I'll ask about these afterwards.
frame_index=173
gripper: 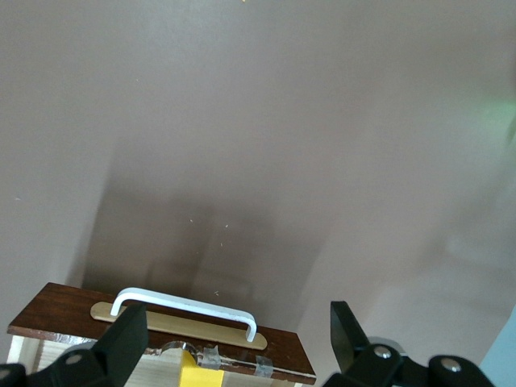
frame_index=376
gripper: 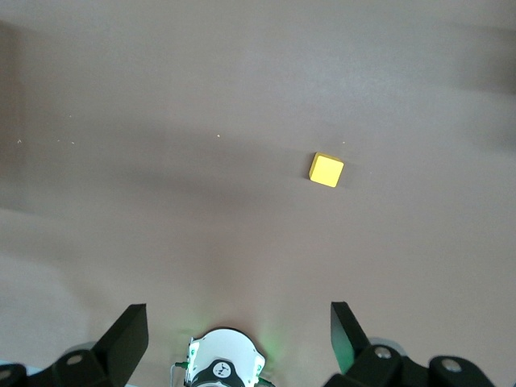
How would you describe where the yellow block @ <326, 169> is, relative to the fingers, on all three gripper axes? Travel 13.7 centimetres right, 5.8 centimetres up and 42.1 centimetres forward.
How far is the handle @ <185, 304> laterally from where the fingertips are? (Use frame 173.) That's 7.1 centimetres left.
